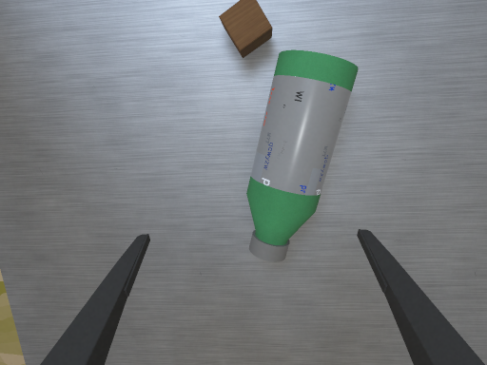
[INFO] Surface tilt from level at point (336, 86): 26 degrees
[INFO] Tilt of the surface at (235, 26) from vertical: 90 degrees
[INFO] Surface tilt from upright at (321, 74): 88 degrees
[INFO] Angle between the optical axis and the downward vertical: 14 degrees
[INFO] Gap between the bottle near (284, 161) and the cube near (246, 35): 1.6 cm
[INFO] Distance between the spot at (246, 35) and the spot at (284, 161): 8.9 cm
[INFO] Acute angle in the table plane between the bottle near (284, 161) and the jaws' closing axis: 76 degrees
